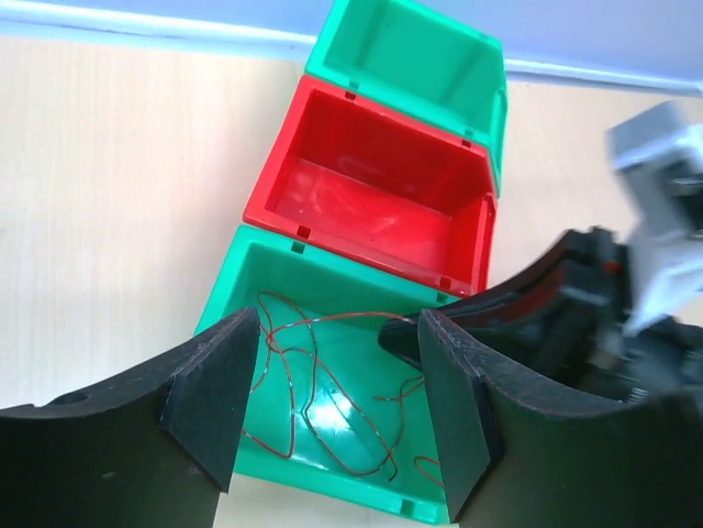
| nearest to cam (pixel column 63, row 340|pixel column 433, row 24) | Pixel column 63, row 340 |
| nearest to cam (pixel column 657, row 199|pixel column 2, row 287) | Pixel column 657, row 199 |
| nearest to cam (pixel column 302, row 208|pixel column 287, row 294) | Pixel column 287, row 294 |
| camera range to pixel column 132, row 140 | 31.9 cm |
